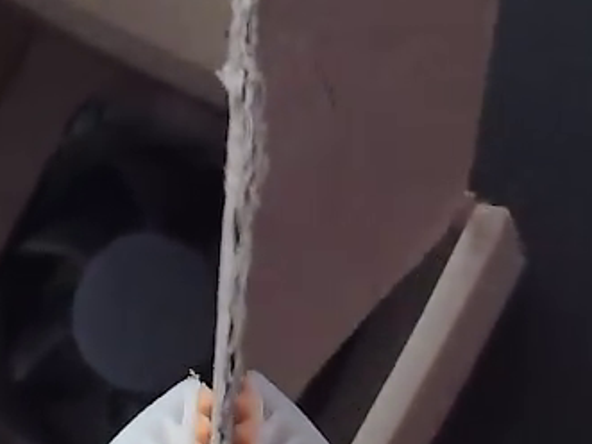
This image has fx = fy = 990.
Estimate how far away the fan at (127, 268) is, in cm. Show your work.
True size ≈ 10.0 cm
Opposite edges: (41, 442), (192, 140)
Apparent size = √((192 - 41)² + (442 - 140)²) = 338 px
Depth = focal length × true size / apparent size = 990 × 10.0 / 338 = 29.3 cm
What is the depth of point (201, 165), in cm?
28.3
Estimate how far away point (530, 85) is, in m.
0.263
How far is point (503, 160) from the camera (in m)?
0.263
